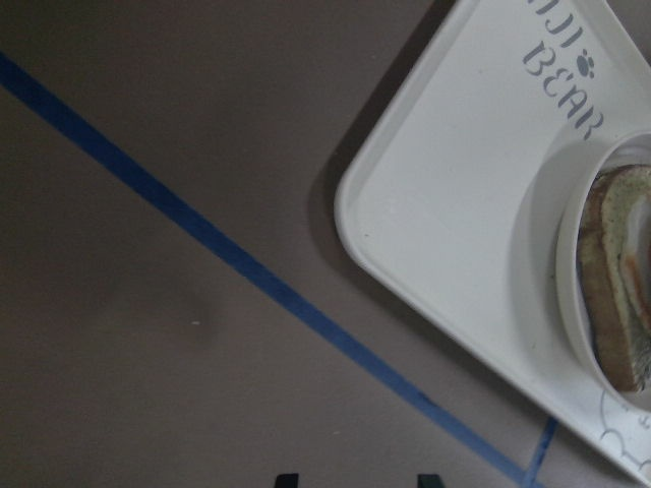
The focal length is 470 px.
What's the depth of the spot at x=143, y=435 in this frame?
19.6 centimetres
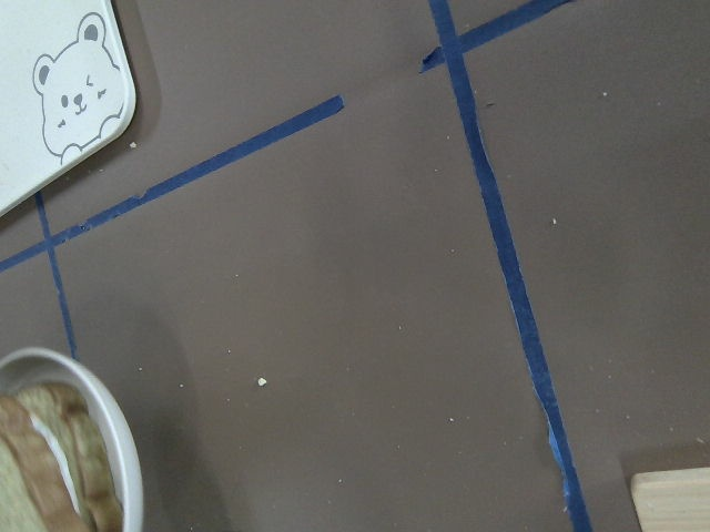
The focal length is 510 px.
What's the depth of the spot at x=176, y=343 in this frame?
40.3 centimetres
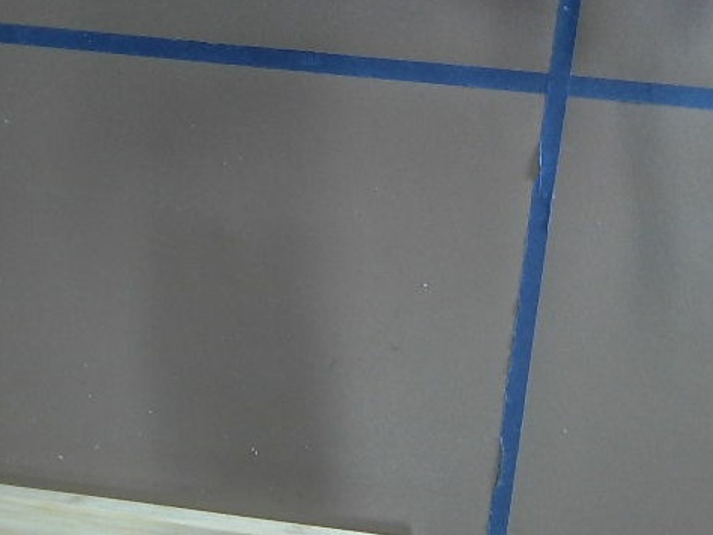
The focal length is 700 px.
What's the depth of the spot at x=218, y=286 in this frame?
35.9 centimetres
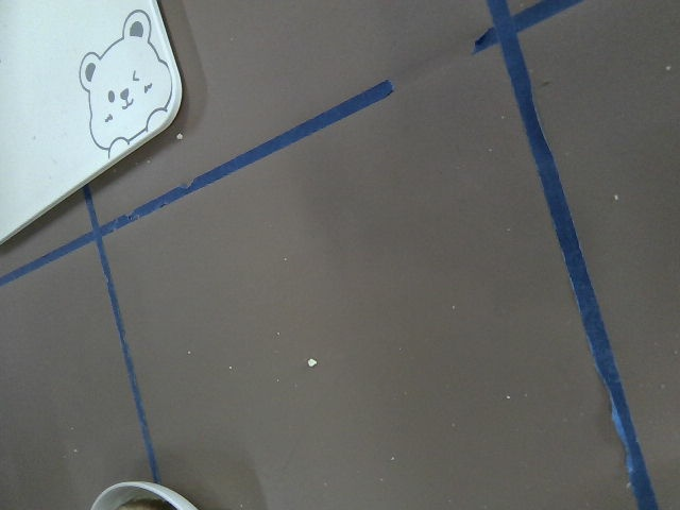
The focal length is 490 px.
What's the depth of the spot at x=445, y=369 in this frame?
31.1 centimetres
